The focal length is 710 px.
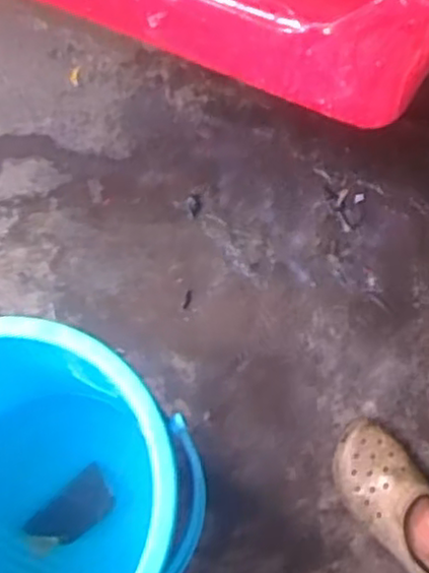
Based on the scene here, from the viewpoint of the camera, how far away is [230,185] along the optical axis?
1.067 metres

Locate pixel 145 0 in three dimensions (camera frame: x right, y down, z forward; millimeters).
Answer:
(-53, -226, 567)

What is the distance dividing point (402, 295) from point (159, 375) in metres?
0.361

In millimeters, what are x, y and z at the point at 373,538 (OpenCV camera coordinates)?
(204, 320, 902)

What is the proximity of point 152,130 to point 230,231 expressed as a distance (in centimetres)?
20.2

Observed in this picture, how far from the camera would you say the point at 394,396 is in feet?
3.141

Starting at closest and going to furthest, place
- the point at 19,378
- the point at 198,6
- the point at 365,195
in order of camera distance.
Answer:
1. the point at 198,6
2. the point at 19,378
3. the point at 365,195

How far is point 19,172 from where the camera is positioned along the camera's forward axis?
43.45 inches

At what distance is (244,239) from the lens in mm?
1044

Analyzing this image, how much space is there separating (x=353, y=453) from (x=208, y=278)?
0.317m

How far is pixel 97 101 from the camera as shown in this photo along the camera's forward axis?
112.3 centimetres

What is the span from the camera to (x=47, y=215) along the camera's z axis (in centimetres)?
107.9

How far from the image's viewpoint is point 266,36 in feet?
1.792

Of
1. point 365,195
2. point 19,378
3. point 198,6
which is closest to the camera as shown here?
point 198,6

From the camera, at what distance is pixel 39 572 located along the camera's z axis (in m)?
0.831

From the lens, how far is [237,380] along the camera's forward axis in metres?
0.990

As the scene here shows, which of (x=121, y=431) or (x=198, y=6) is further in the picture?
(x=121, y=431)

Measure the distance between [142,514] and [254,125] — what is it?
0.577 metres

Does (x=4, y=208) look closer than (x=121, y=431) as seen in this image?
No

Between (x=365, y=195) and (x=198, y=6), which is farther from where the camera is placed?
(x=365, y=195)

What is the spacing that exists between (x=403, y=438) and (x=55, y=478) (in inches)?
17.70

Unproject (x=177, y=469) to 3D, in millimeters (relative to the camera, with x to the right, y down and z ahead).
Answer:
(-32, 168, 671)

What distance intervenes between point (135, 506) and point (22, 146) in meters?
0.560
